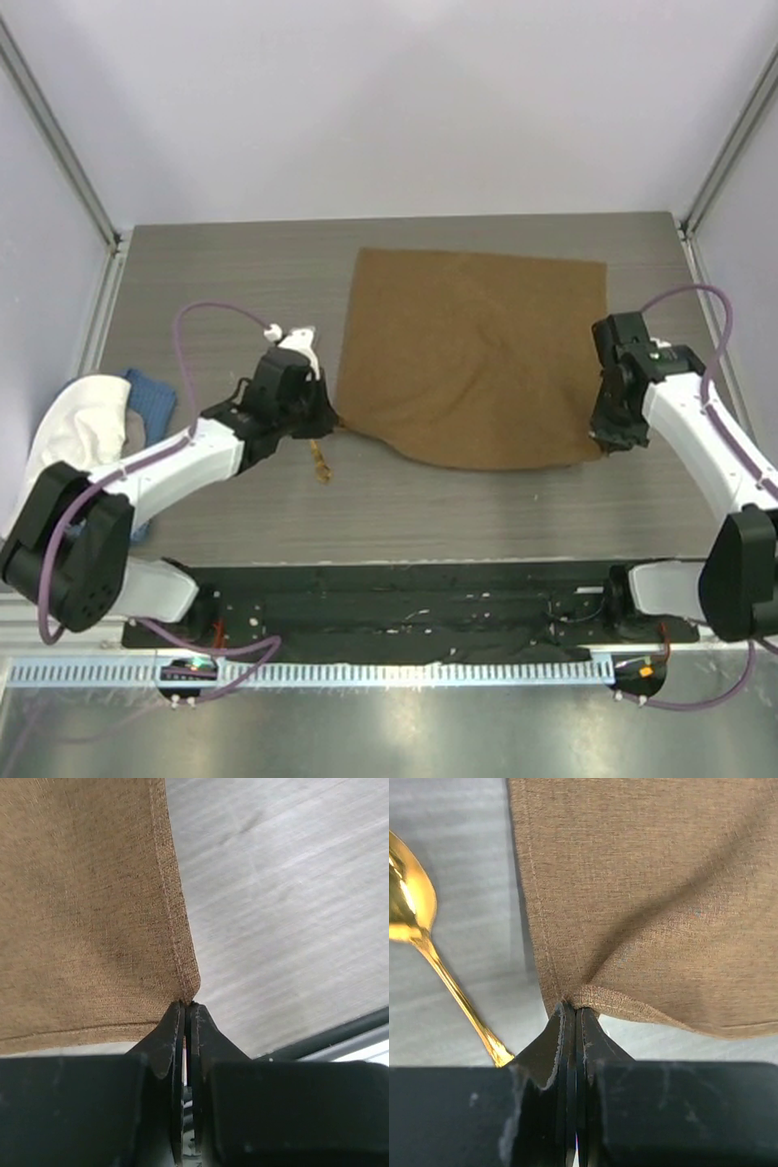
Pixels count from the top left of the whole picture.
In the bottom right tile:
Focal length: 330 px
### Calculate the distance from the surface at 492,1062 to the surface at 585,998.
8.4 centimeters

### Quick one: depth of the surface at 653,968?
21.8 centimeters

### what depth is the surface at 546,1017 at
20.5 centimeters

